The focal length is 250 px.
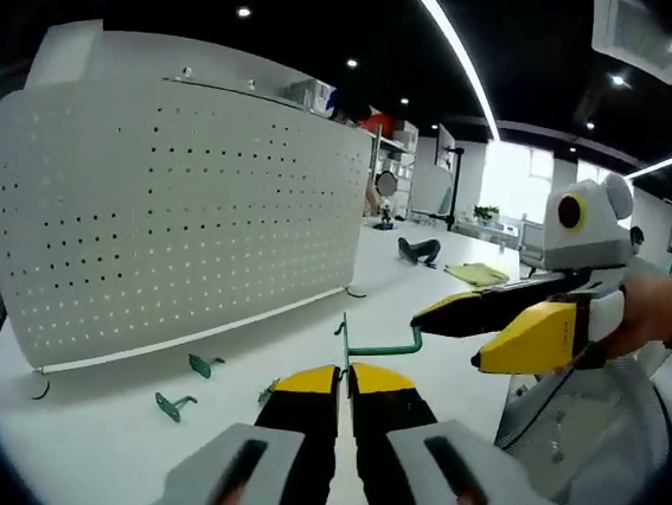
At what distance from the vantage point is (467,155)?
15.655 feet

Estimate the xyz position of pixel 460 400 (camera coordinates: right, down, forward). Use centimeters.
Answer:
(17.5, 21.0, 27.8)

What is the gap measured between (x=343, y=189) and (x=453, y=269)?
588 millimetres

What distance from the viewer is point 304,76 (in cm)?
293.8

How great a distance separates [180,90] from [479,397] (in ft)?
1.920

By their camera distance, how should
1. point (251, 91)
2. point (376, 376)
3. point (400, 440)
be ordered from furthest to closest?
1. point (251, 91)
2. point (376, 376)
3. point (400, 440)

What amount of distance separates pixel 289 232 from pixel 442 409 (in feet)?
1.228

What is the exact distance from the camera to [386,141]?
381.7 centimetres

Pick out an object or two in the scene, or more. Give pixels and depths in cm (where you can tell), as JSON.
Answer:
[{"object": "yellow cloth", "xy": [477, 273], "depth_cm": 83.0}, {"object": "green wire hook", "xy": [383, 351]}, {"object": "white perforated mounting plate", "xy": [178, 218], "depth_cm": 28.2}, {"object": "white table", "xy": [96, 443]}]

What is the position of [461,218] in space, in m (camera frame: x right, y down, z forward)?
(1.752, -0.465, 3.171)

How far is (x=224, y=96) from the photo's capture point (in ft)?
0.887

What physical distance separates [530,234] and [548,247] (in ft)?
12.593

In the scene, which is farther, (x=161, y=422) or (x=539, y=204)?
(x=539, y=204)

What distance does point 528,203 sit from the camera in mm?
4066

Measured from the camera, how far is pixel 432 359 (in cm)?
37.1

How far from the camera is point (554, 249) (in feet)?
0.455

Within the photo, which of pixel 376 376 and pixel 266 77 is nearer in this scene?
pixel 376 376

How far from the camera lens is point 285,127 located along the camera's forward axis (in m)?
0.363
